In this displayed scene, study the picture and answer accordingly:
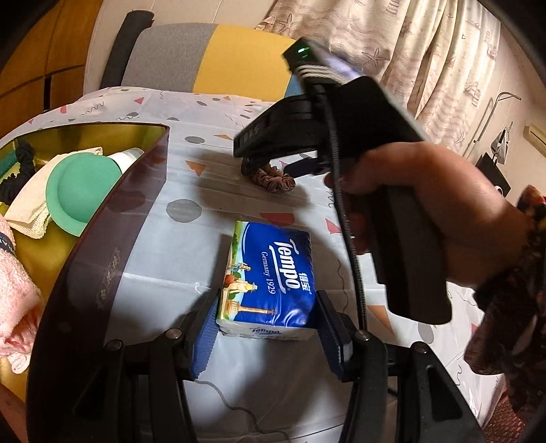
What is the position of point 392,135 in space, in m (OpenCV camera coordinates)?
(0.059, -0.049, 0.079)

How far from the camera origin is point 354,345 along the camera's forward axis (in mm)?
72

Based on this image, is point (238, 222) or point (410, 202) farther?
point (238, 222)

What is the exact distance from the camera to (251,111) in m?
0.595

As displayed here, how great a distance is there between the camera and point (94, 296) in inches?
2.62

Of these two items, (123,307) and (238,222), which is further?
(238,222)

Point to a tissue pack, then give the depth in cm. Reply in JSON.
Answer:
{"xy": [270, 276], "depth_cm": 11.3}

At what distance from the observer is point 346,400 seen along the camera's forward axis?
94mm

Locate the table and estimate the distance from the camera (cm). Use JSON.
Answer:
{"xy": [191, 177], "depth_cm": 20.2}

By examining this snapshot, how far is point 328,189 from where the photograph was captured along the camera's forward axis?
289 mm

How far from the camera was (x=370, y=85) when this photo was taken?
0.231 feet

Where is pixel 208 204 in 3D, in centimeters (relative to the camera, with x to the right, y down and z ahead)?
(-5.4, -3.0, 18.1)

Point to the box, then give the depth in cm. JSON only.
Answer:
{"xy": [113, 218], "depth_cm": 8.1}

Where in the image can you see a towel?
[14, 293]

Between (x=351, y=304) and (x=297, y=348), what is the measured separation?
66mm

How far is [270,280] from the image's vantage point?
112 mm

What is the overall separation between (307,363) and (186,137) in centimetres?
31.6

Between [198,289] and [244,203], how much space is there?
0.104m

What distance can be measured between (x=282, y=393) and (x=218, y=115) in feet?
1.760

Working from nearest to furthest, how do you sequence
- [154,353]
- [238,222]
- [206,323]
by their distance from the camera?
[154,353] → [206,323] → [238,222]

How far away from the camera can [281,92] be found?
72.2 cm
